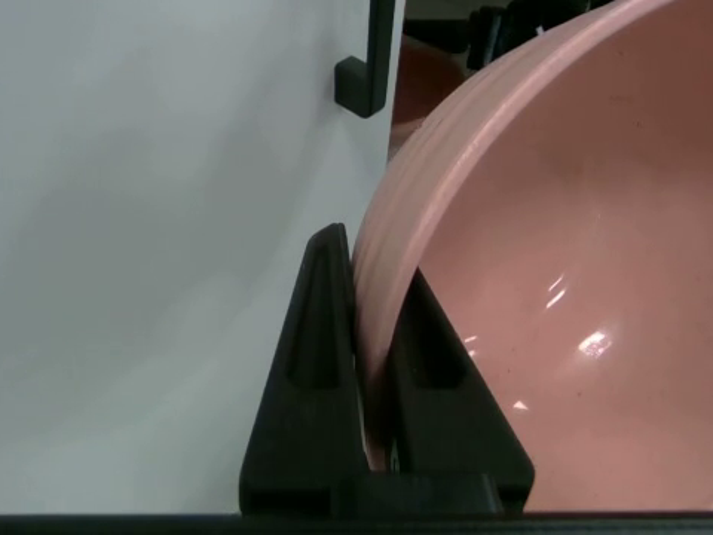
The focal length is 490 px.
camera-to-spot at pixel (517, 207) distance ... 15.3cm
the spot at pixel (605, 58) distance from lens ... 12.5cm
greater camera distance (the spot at pixel (568, 177), the spot at pixel (330, 204)) ... The spot at pixel (330, 204)
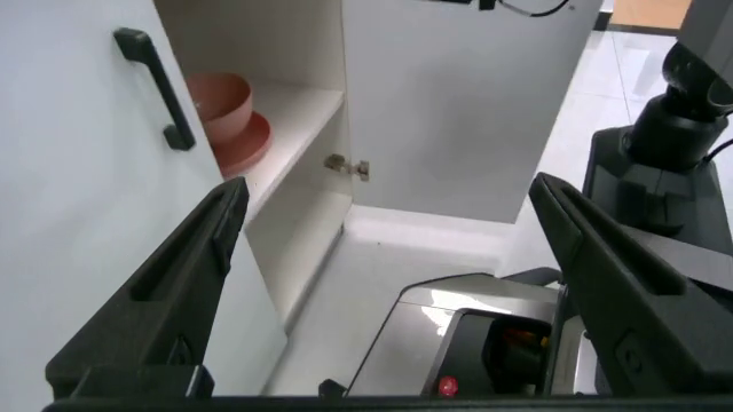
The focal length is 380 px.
camera-to-spot at pixel (45, 38) distance ... 21.3cm
the spot at pixel (435, 42) distance from lens ... 63.1cm
greater camera distance (the spot at pixel (466, 223), the spot at pixel (330, 77)) ... The spot at pixel (466, 223)
